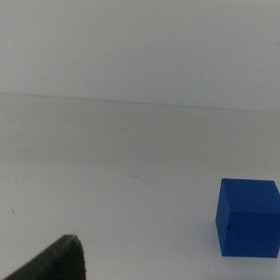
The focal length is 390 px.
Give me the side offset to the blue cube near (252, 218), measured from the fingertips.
Right: 5.0 cm.
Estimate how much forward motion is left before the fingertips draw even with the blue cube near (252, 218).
18.7 cm.
